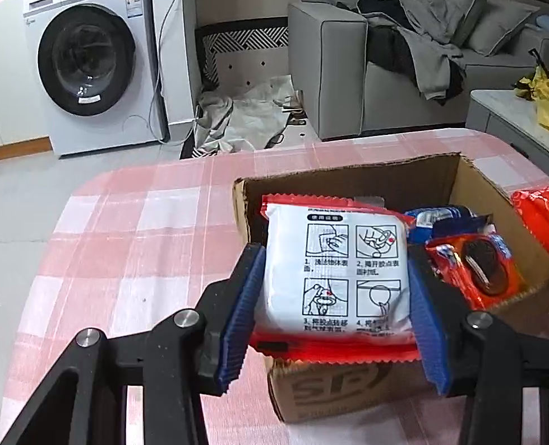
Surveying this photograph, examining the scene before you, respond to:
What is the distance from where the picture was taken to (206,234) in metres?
0.47

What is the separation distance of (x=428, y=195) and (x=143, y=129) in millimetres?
1849

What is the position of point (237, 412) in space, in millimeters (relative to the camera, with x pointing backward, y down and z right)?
(-283, 175, -40)

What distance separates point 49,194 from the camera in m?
1.62

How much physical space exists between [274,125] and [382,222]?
2013 mm

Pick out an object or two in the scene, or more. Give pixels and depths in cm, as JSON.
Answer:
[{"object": "grey sofa", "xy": [399, 100], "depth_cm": 164.0}, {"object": "open cardboard box", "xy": [344, 384], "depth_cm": 21.6}, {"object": "washing machine", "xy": [91, 59], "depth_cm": 163.3}, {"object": "pink checked cloth", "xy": [130, 238], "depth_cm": 47.4}]

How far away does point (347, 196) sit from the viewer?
359 mm

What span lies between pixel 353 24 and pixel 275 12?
3.430 ft

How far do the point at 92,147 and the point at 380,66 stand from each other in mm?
1722

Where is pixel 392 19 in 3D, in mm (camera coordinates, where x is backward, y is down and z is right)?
(-1571, -1099, 619)

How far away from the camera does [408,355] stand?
0.10m

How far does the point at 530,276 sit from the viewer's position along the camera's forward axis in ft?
0.87

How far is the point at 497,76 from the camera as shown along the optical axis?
5.260ft

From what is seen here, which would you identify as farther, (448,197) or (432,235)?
(448,197)

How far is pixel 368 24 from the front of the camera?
1413mm

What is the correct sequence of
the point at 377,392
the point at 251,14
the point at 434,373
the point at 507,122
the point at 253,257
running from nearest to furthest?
the point at 434,373 → the point at 253,257 → the point at 377,392 → the point at 507,122 → the point at 251,14

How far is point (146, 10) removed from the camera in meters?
1.48

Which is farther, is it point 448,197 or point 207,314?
point 448,197
